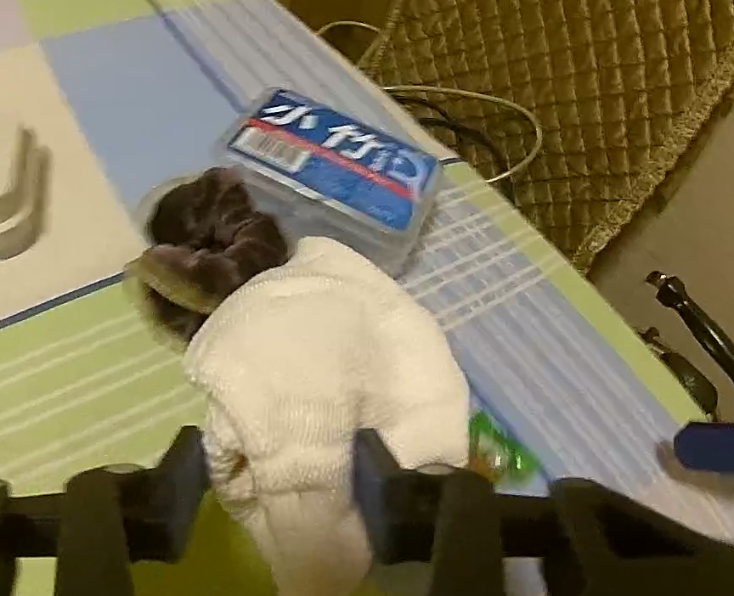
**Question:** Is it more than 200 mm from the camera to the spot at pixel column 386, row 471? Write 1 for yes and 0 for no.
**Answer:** 0

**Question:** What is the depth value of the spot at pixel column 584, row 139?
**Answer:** About 670 mm

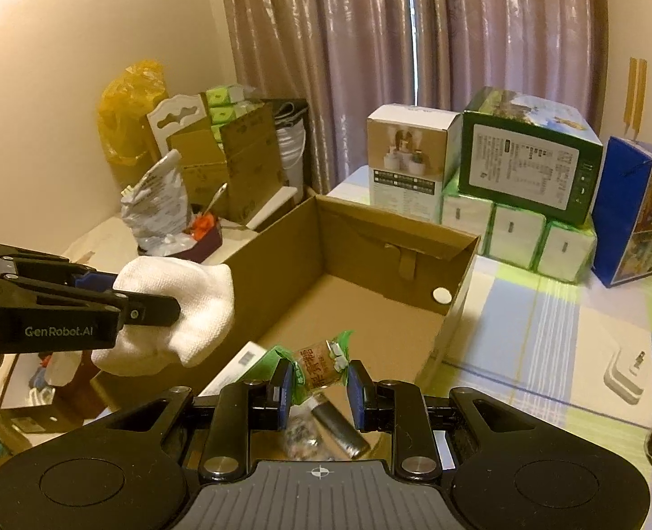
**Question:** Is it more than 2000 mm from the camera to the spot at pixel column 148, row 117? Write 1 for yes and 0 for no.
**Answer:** 0

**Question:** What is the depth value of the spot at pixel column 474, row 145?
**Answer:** About 415 mm

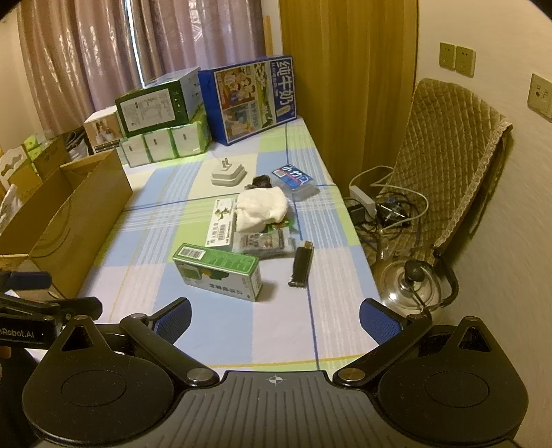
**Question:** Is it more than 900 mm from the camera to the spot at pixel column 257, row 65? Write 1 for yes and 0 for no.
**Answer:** 0

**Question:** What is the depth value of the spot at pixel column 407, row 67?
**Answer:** About 714 mm

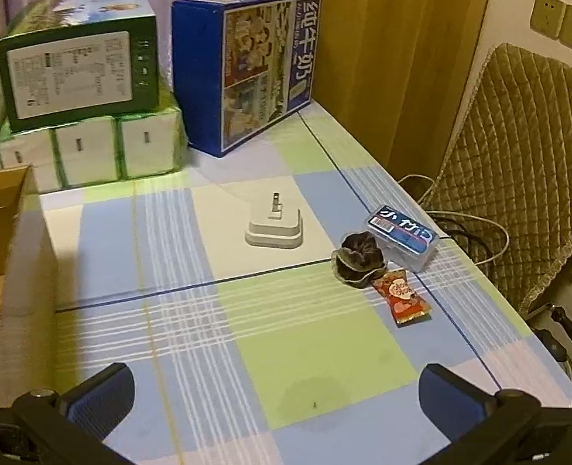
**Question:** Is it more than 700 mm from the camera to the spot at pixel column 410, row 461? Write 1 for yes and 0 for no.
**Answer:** 0

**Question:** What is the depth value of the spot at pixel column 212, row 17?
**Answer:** About 514 mm

